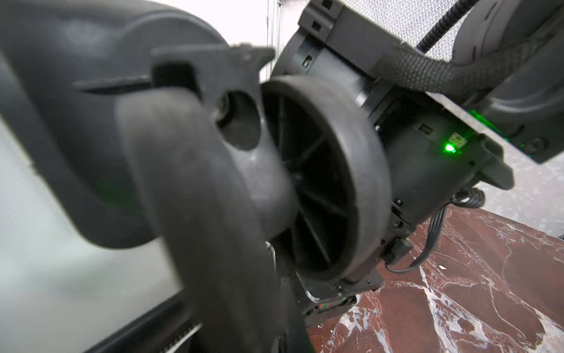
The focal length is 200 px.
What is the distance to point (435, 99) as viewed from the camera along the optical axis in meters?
0.088

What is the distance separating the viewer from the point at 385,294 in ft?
0.742

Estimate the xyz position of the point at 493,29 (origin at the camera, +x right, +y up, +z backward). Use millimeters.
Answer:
(91, 58, -85)

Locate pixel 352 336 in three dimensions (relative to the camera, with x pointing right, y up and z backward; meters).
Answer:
(0.068, -0.144, -0.190)

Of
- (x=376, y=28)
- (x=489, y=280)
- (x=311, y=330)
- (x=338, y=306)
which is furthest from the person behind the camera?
(x=489, y=280)

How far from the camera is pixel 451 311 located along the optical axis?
21.4cm

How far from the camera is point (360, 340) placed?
188mm

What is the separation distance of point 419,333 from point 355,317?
6.2 cm

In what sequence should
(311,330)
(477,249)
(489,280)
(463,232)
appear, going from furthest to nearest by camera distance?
1. (463,232)
2. (477,249)
3. (489,280)
4. (311,330)

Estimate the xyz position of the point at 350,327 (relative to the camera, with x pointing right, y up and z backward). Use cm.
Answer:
(6.9, -14.1, -19.6)

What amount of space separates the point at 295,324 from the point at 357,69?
4.24 inches

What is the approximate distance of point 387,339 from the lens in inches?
7.49

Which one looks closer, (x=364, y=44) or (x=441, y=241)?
(x=364, y=44)

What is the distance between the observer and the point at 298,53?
0.337ft

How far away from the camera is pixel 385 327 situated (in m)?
0.198

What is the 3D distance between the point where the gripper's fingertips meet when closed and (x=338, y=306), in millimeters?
60

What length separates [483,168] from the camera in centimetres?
9.0

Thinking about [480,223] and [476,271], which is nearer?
[476,271]

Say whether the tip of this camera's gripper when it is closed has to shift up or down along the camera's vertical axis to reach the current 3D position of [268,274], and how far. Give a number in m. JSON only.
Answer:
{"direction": "up", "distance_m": 0.029}

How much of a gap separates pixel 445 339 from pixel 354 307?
8.6cm

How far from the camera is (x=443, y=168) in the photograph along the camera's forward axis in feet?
0.306

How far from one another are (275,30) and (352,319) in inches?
26.35

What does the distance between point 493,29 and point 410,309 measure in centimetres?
23.8

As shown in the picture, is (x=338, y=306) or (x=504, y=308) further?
(x=504, y=308)

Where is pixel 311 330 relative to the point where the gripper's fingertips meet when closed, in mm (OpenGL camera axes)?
(30, -90, -98)

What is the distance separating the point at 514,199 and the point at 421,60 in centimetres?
51.9

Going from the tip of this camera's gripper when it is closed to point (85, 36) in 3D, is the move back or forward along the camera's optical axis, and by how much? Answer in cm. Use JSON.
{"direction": "back", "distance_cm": 4.4}
